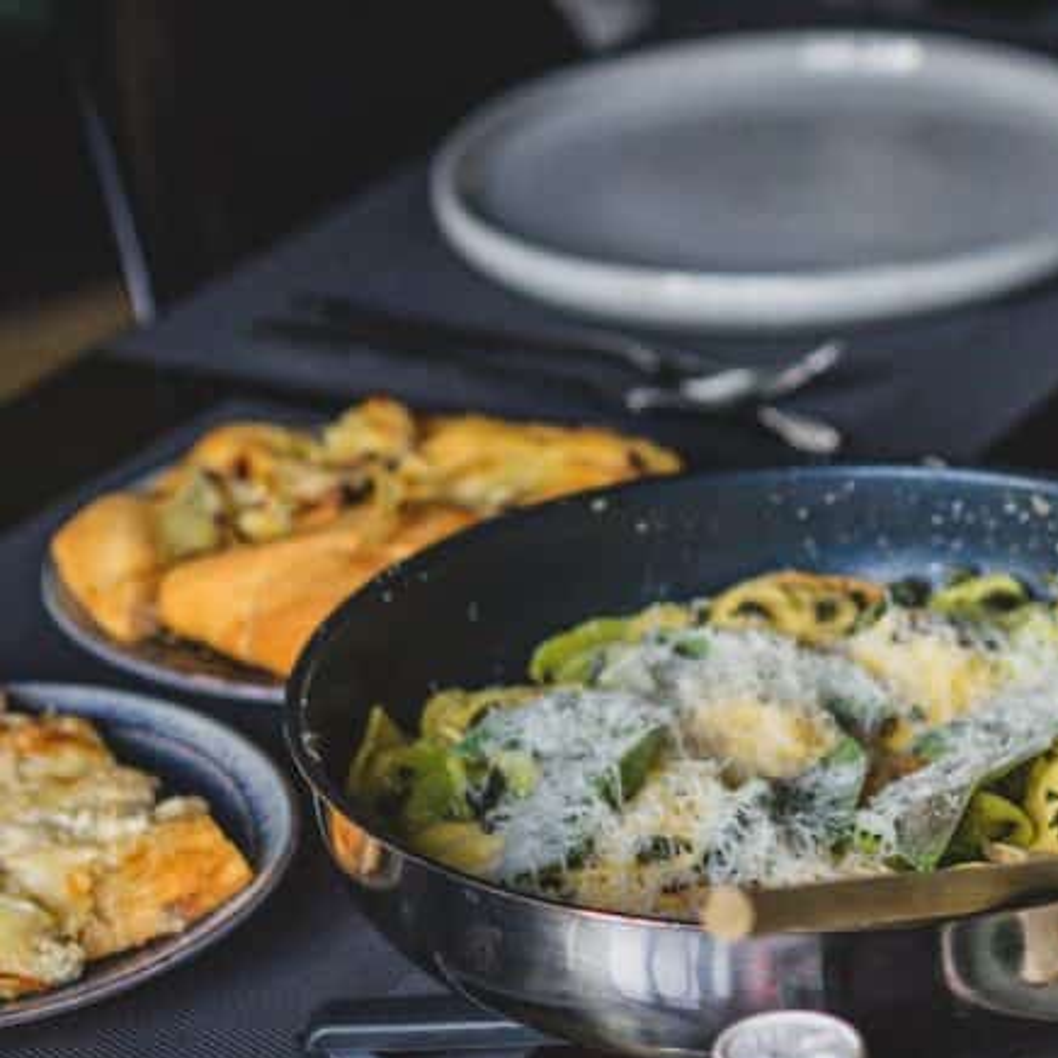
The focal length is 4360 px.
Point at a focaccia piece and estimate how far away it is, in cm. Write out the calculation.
Pixel: (292, 583)
Endpoints: (171, 629), (469, 513)
Apparent span = sqrt((469 - 171)**2 + (629 - 513)**2) = 320 px
Physical span ~ 9.0 cm
Depth = focal length * physical span / apparent span = 4360 * 9.0 / 320 = 122.6 cm
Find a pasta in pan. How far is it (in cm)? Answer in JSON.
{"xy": [838, 738], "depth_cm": 110.7}
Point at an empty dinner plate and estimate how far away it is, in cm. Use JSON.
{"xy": [797, 175], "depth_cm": 155.9}
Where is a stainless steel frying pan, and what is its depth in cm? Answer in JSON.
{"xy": [894, 542], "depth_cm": 120.4}
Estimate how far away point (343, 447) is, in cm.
132.2
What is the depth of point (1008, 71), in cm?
161.2
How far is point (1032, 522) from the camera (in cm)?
118.9
